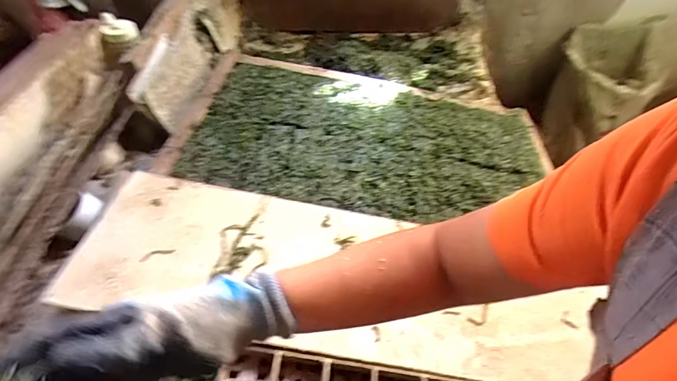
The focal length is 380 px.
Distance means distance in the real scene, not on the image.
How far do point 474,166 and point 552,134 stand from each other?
2.990 ft

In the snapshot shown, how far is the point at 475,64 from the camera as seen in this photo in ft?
4.256

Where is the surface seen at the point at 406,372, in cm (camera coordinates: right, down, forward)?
(8.3, 22.4, 47.0)

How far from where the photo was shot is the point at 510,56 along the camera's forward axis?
1.480 meters

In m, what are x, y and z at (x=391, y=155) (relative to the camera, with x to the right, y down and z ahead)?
(0.107, -0.070, 0.773)

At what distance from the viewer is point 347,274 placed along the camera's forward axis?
1.127 ft

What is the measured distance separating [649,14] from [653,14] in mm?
16

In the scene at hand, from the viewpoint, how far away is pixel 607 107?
1371 mm

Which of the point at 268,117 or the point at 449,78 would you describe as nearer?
the point at 268,117

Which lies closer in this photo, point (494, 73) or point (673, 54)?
point (673, 54)

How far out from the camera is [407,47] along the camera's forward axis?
1439mm

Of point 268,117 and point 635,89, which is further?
point 635,89

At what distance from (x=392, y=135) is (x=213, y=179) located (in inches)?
15.06

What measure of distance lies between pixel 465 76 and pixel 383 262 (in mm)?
1083

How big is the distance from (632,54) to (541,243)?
1721 mm

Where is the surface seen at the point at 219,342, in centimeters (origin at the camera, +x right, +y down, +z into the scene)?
(-9.1, 11.6, 29.3)

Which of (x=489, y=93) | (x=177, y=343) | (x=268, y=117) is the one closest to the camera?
(x=177, y=343)

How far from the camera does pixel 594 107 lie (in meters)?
1.392

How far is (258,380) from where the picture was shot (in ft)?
1.516

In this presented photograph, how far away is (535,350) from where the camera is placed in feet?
1.660

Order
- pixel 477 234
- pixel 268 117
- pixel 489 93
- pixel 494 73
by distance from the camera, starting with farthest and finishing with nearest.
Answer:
pixel 494 73, pixel 489 93, pixel 268 117, pixel 477 234

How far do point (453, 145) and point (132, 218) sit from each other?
2.064 feet

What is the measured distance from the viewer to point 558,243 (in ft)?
0.838
